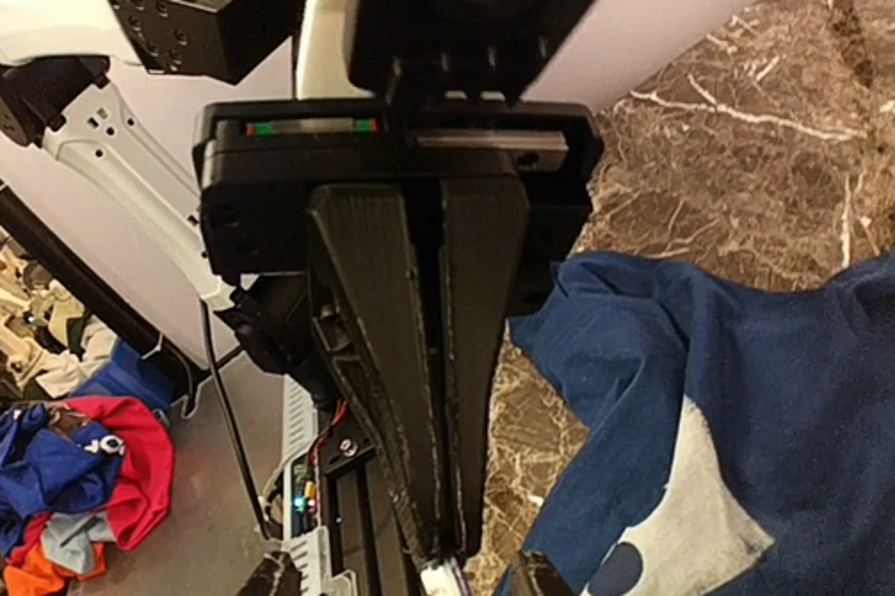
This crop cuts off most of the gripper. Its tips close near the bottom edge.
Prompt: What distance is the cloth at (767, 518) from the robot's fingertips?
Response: I'd put it at 216 millimetres.

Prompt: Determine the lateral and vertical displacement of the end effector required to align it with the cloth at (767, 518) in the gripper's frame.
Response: The gripper should go 161 millimetres to the right and 110 millimetres down.

